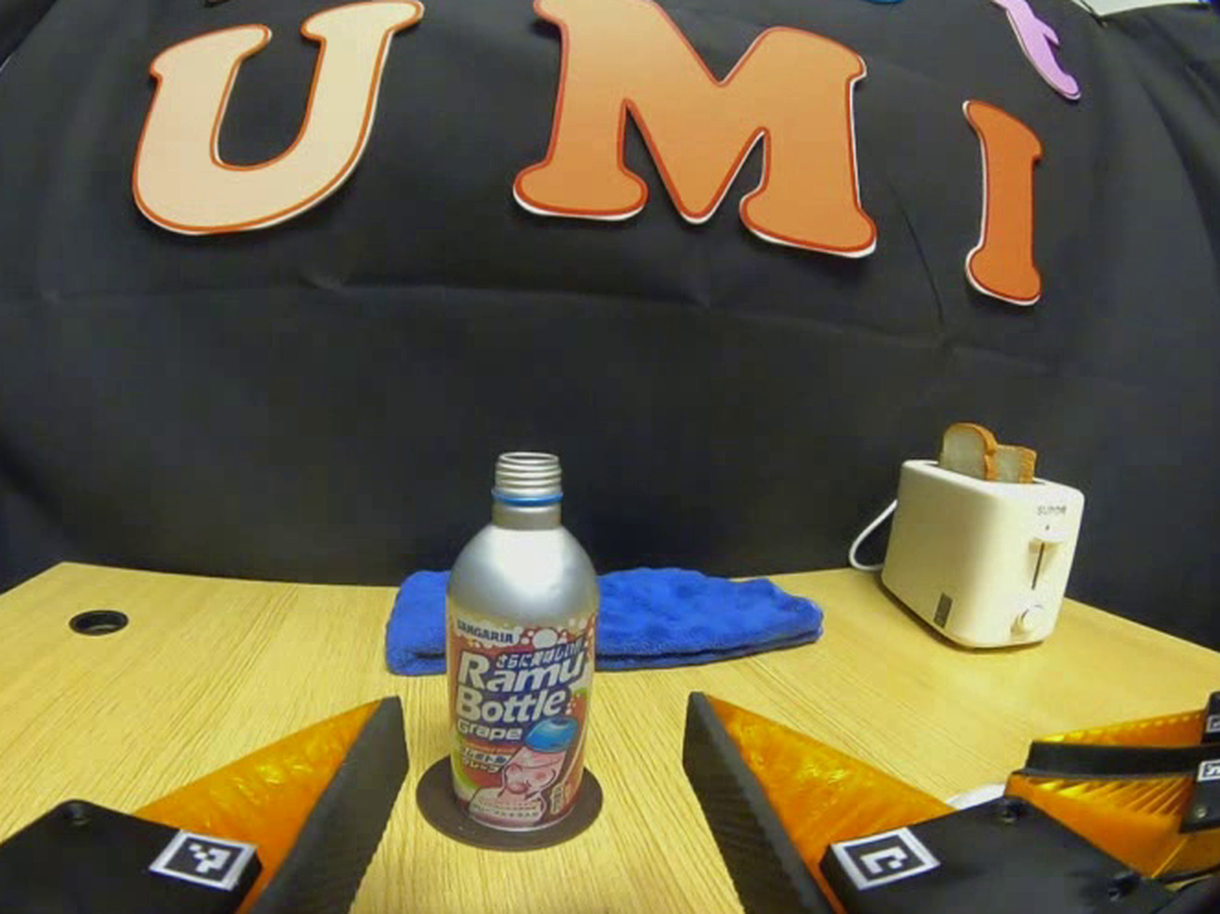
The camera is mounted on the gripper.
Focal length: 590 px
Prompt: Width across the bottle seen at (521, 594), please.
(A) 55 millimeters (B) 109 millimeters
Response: (A) 55 millimeters

